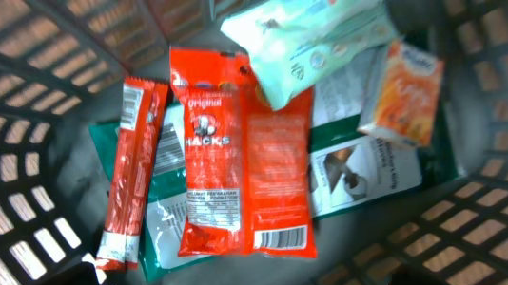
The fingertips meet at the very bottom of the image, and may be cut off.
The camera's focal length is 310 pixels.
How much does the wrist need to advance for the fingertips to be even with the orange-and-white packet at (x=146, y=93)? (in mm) 170
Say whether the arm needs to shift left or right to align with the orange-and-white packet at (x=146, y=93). left
